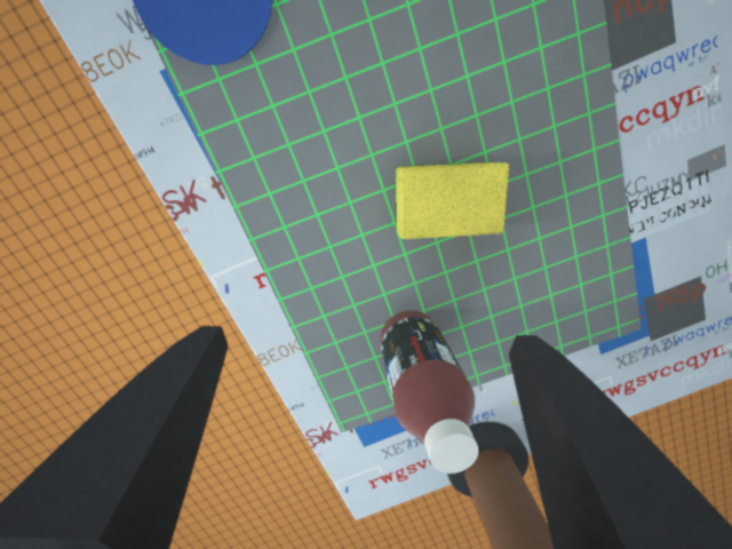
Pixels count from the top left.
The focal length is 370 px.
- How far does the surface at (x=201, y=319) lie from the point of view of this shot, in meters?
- roughly 1.006 m
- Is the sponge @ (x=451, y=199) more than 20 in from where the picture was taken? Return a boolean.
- false
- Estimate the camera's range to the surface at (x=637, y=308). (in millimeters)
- roughly 372 mm
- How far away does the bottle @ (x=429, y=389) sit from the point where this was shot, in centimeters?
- roughly 25.1 cm
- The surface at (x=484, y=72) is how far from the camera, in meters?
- roughly 0.292 m
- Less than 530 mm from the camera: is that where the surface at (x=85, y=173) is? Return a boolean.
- false
